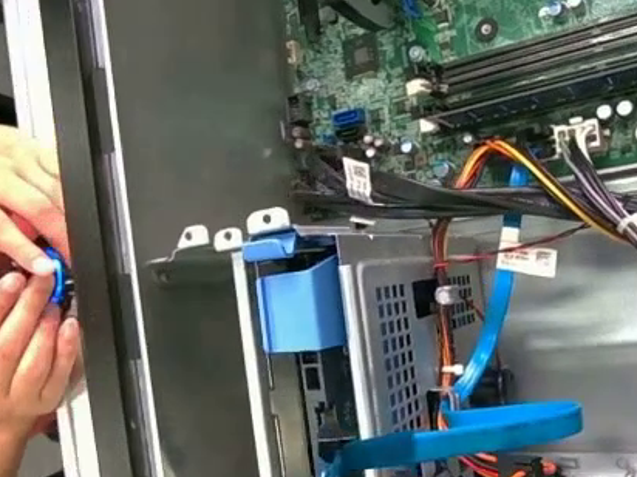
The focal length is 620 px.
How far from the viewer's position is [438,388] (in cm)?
25.3

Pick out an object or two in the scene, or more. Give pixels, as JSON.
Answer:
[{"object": "blue flat cable", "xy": [467, 433]}]

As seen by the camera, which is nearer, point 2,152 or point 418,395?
point 418,395

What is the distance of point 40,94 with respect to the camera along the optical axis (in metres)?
0.536

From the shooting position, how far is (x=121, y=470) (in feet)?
0.738

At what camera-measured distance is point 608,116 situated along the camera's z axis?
0.879ft

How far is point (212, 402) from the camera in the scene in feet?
0.900

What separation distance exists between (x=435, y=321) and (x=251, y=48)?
0.183m

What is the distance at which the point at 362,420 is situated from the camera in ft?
0.683

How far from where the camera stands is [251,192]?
0.318m

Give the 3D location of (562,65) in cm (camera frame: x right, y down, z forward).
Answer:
(11.4, -8.1, 28.2)

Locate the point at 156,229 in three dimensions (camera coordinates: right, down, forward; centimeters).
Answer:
(-6.3, -0.3, 24.6)

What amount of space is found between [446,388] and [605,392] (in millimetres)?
99

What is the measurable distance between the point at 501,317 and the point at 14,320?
35.8cm

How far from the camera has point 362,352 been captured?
203 millimetres

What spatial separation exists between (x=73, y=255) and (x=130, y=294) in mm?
27

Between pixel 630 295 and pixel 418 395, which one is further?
pixel 630 295

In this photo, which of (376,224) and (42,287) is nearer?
(376,224)
